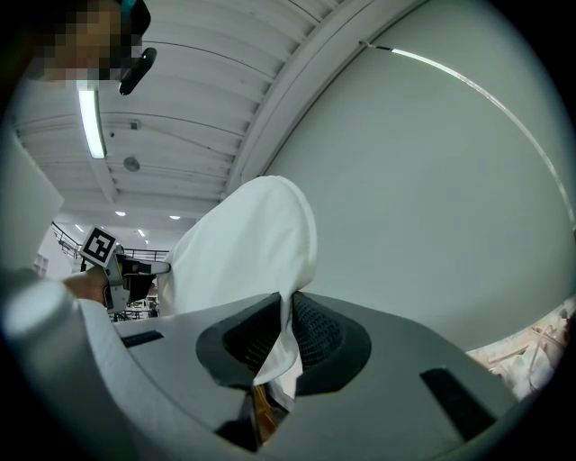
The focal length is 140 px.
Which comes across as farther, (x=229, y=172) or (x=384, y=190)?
(x=229, y=172)

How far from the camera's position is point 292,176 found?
1092 millimetres

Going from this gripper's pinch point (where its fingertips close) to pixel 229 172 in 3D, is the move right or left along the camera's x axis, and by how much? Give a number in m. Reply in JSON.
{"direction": "left", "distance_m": 0.804}

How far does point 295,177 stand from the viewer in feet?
3.451

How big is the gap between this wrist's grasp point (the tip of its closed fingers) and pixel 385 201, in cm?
62.2

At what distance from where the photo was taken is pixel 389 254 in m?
0.487

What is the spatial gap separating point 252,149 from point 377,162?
51.53 inches

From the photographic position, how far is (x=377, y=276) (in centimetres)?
51.7

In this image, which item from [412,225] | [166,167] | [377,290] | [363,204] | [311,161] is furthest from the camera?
[166,167]

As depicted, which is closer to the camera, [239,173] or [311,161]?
[311,161]

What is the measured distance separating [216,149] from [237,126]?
1.312 ft

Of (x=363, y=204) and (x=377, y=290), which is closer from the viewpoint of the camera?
(x=377, y=290)

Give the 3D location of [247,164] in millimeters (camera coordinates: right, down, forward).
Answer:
(-476, -777, 1521)

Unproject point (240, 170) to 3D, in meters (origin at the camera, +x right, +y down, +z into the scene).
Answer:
(-0.588, -0.745, 1.624)

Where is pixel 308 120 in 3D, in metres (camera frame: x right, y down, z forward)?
(0.183, -0.900, 0.944)

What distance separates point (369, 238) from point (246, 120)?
161.8 centimetres

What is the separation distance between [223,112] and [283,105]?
2.061 feet

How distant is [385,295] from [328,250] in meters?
0.373

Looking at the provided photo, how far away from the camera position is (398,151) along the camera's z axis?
0.450 m

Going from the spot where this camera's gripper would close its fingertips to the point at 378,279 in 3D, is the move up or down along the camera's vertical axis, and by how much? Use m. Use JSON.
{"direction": "down", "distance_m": 0.175}

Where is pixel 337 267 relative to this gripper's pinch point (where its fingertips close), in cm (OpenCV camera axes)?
(28.5, 16.4, 59.2)

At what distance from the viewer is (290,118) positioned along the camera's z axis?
1.064 meters

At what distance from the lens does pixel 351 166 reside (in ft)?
2.134

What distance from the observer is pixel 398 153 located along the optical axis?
1.477ft

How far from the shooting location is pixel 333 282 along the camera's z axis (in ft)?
2.330

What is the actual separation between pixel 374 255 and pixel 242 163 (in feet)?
5.397

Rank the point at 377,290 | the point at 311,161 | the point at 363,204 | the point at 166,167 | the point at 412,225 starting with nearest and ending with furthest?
the point at 412,225 < the point at 377,290 < the point at 363,204 < the point at 311,161 < the point at 166,167
